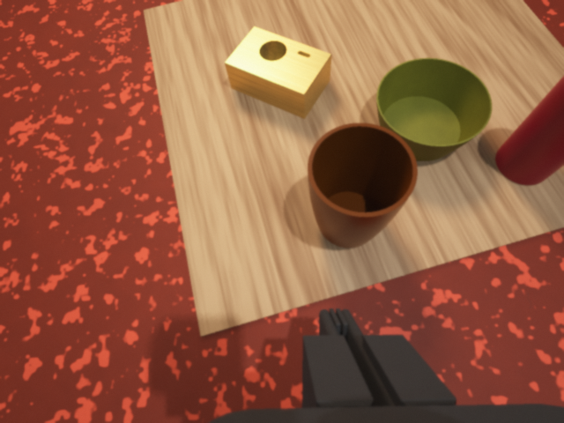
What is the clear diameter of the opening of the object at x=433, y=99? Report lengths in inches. 2.9
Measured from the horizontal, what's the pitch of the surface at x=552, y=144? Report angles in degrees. 90
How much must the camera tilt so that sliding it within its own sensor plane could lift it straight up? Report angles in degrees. 66
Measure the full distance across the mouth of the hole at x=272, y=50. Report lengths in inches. 0.9
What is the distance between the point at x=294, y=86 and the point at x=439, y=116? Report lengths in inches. 4.5
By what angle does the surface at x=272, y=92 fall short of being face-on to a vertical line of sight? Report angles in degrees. 90
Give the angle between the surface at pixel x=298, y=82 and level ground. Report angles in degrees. 0
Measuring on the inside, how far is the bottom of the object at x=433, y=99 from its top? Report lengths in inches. 1.2
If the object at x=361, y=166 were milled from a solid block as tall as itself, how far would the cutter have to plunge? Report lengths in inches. 2.7
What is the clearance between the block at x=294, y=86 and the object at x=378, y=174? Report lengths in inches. 2.6
